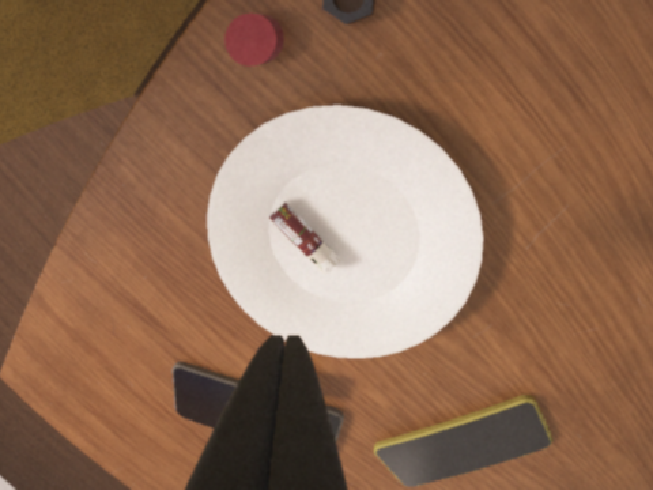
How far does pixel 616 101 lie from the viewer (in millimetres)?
211

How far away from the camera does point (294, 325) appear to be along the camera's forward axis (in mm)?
307

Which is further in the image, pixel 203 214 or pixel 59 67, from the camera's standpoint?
pixel 59 67

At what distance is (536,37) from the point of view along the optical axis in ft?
0.681

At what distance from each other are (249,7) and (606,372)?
35.4cm

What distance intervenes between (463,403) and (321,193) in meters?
0.200

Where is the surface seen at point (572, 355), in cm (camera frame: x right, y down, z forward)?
(18.1, 8.1, 29.2)

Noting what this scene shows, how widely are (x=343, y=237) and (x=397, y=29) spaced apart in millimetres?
129

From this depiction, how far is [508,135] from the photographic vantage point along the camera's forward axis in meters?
0.236

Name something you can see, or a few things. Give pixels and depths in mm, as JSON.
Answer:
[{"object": "cap", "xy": [253, 40], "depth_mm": 225}, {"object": "plate", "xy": [362, 215], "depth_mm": 272}, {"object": "battery", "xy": [304, 238], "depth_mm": 271}, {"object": "phone", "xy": [467, 443], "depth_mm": 339}]

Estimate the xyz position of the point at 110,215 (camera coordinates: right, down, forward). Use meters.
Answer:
(-0.164, -0.022, 0.315)

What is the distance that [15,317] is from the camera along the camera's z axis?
67.87 inches

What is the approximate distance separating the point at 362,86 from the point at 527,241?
13.7 centimetres

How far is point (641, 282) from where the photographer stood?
10.05 inches

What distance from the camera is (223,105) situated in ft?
0.855

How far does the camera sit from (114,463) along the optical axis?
0.500 meters

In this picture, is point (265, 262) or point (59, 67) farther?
point (59, 67)

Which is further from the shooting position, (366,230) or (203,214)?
(203,214)
